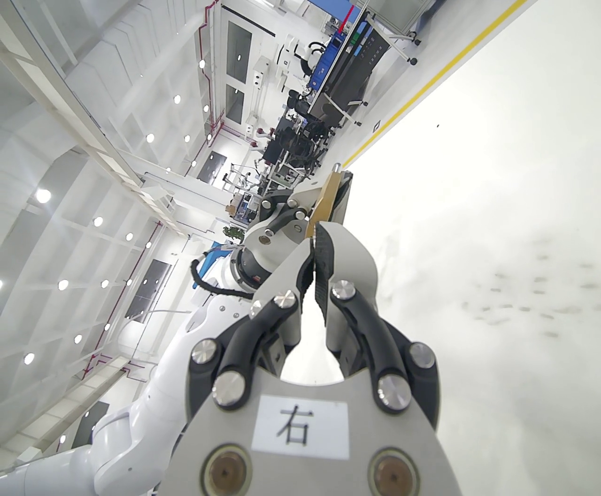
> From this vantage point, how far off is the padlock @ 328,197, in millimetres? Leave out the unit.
159
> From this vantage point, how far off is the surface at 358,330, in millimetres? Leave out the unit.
75
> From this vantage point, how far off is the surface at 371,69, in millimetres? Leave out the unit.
2744
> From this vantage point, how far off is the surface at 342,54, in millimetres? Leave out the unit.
2631
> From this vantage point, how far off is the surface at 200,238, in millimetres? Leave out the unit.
6367
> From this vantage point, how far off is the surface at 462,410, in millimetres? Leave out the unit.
174
